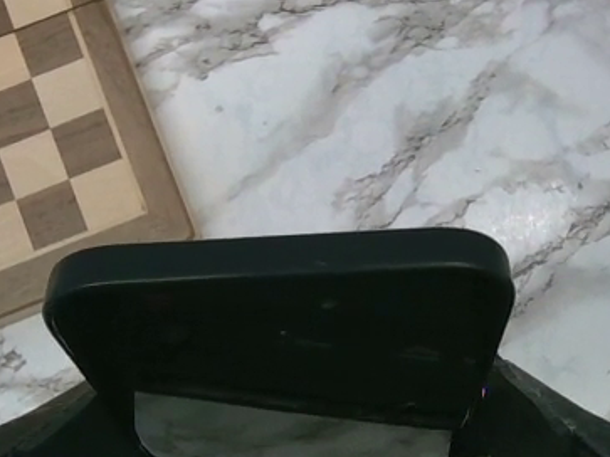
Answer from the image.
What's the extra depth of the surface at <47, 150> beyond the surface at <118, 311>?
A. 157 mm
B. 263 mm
B
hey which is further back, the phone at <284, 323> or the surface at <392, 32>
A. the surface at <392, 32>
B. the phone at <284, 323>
A
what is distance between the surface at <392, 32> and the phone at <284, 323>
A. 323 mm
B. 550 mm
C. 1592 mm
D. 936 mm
A
